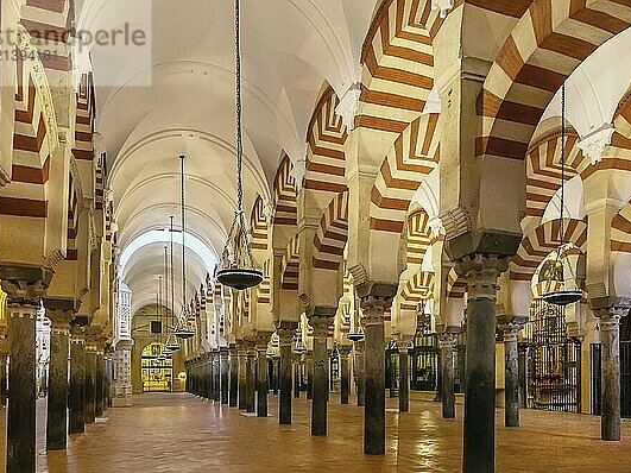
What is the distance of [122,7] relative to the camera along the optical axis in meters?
8.77

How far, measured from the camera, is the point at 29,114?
5725 mm

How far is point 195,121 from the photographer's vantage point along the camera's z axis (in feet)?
46.3

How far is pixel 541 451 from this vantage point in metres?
7.60

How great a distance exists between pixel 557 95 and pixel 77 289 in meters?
5.91

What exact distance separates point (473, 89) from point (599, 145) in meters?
3.63

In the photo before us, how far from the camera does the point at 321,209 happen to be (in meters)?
10.2

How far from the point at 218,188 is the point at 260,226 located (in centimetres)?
270

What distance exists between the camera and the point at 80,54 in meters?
7.64

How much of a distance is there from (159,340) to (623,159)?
35132 mm

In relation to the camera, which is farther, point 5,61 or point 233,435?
point 233,435

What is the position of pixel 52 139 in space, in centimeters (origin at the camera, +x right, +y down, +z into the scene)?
(-227, -84, 676)

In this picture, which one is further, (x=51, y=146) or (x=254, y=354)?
(x=254, y=354)

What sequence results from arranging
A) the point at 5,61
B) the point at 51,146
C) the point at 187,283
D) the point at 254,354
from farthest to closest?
the point at 187,283, the point at 254,354, the point at 51,146, the point at 5,61

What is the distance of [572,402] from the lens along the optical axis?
1715cm

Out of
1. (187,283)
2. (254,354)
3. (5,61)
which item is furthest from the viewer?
(187,283)

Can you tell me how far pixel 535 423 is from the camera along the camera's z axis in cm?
1125

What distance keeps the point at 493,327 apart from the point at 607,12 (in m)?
2.16

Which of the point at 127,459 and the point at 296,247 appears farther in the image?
the point at 296,247

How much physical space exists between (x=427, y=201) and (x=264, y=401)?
4.47 meters

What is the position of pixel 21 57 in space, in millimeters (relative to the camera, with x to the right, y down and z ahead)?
(-1911, -1165, 5085)

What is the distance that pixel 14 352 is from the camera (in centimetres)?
611

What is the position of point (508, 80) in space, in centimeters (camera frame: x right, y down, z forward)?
(132, -107, 529)
